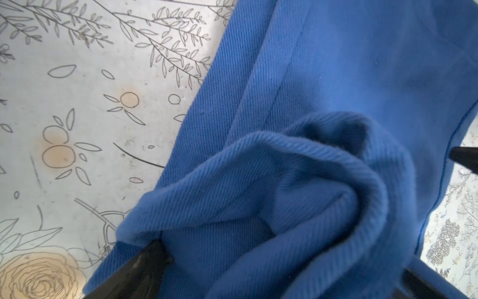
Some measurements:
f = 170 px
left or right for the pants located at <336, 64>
right
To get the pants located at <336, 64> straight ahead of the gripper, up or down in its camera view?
up
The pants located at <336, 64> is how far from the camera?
10.6 centimetres
